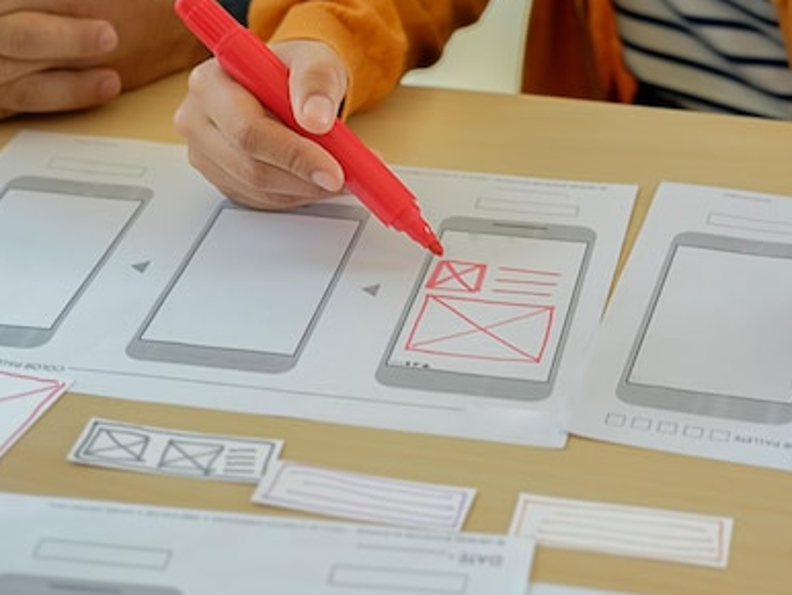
Could you tell me how long the paper cutout at pixel column 364, row 497 is in the real world? [inches] No need to be exact. Leave out the unit. Answer: 3
Compare the depth of the paper cutout at pixel column 364, row 497 and the red marker at pixel column 278, row 101; which is closer to the camera? Answer: paper cutout
